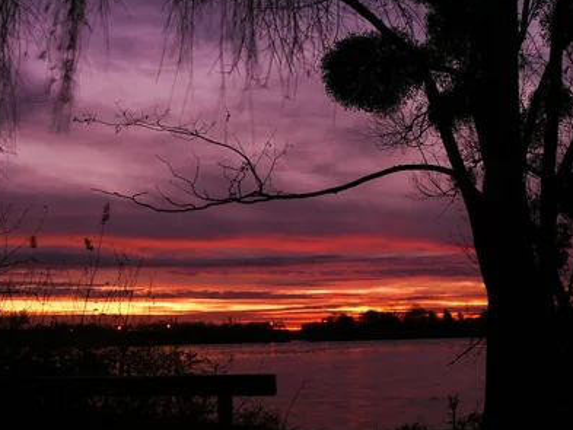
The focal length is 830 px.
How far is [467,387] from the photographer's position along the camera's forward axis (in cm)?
2509

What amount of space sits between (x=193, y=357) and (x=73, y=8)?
13.8ft

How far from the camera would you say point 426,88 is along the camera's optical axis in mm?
7019

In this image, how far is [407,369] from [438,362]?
38.6 ft

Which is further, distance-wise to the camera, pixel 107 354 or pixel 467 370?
pixel 467 370

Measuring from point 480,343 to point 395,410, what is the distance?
3792mm

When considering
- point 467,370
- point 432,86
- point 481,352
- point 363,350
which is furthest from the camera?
point 363,350

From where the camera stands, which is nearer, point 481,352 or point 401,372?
point 481,352

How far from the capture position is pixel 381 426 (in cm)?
908

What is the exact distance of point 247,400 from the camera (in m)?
8.21

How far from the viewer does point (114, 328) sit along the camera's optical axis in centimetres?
751

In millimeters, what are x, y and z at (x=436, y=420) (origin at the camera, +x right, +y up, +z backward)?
(1655, -2272, -9265)

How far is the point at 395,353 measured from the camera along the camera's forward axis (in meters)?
51.9

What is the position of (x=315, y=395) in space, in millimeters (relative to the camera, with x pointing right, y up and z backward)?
(526, -3287, -15100)

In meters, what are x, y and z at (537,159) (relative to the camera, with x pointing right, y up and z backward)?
(2.35, 0.52, -7.94)

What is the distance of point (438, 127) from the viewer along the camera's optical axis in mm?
7101

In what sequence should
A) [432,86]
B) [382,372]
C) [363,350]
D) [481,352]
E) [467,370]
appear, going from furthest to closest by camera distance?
[363,350] > [467,370] > [382,372] > [481,352] > [432,86]

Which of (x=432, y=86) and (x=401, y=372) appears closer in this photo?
(x=432, y=86)

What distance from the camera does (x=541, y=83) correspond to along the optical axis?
23.5ft

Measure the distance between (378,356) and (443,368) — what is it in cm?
1509

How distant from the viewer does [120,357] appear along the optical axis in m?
7.50

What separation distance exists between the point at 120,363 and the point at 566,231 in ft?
14.2

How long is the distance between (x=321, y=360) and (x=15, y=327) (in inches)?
1417
